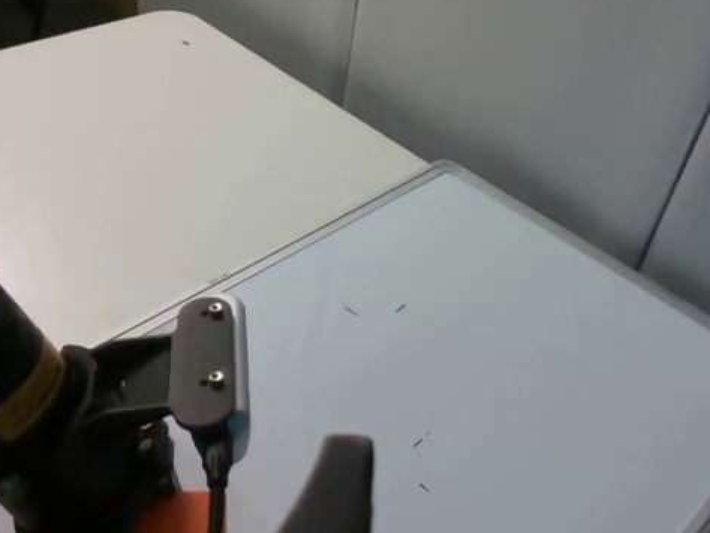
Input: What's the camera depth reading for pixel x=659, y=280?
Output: about 839mm
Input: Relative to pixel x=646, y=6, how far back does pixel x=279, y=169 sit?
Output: about 137mm
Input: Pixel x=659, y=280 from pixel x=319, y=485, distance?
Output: about 792mm
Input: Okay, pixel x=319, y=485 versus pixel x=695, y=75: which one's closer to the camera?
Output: pixel x=319, y=485
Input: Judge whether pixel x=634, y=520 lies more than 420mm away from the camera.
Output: yes
